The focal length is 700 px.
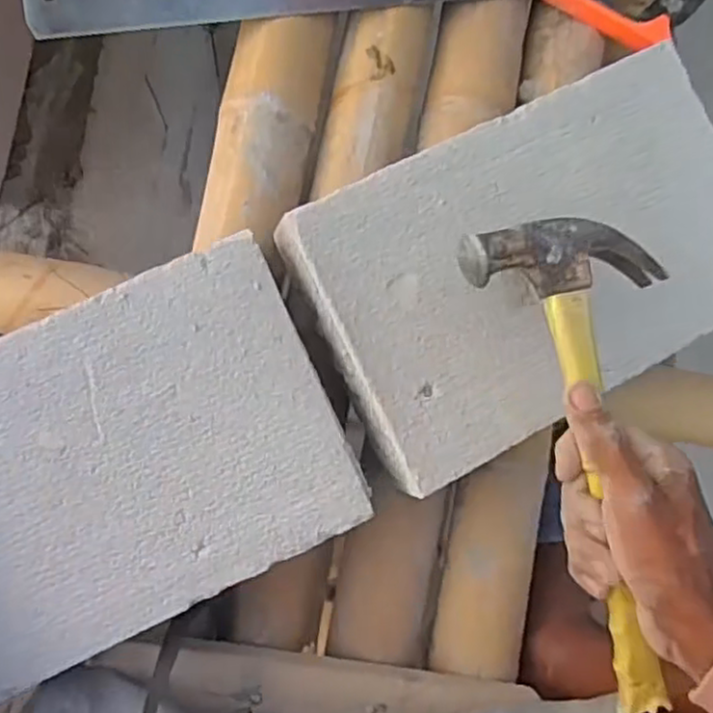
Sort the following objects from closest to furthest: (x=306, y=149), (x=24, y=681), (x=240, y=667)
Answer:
(x=24, y=681) < (x=240, y=667) < (x=306, y=149)

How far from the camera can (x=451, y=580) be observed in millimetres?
543

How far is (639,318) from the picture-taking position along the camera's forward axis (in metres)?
0.484

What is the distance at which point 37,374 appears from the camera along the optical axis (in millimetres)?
414

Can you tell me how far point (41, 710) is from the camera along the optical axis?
1.423ft

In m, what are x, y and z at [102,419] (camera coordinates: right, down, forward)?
(-0.154, 0.038, 0.419)

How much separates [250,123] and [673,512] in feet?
1.232

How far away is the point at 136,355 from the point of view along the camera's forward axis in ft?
1.387

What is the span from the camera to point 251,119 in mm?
507

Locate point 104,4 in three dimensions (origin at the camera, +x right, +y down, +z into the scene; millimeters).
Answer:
(-180, -251, 485)

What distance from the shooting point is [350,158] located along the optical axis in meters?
0.523

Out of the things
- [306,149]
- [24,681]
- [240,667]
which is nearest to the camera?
[24,681]

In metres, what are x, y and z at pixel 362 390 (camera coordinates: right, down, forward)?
(0.004, 0.022, 0.445)

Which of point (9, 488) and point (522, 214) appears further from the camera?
point (522, 214)

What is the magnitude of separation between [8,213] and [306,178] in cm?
31.1

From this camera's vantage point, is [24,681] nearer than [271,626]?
Yes

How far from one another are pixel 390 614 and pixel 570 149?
0.359 meters

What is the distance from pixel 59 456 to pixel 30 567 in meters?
0.068

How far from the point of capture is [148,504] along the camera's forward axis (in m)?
0.424

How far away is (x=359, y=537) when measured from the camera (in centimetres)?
52.1

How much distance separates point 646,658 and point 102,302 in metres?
0.373

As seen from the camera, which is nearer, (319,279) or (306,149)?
(319,279)

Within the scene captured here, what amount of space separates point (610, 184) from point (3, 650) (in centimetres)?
48.8
